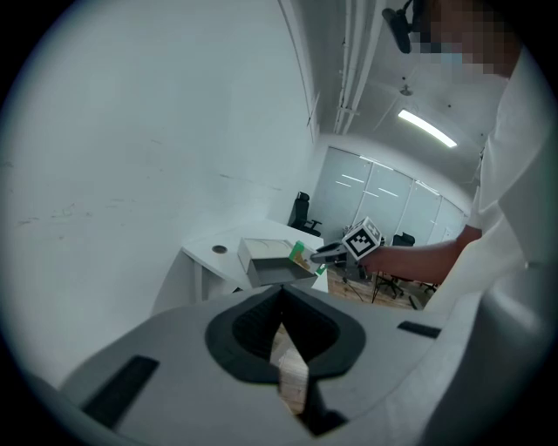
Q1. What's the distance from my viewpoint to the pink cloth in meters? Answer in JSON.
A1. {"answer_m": null}

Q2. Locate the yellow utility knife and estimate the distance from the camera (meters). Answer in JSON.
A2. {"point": null, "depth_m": null}

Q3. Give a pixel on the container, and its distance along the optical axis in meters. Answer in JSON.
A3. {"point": [261, 259], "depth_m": 0.46}

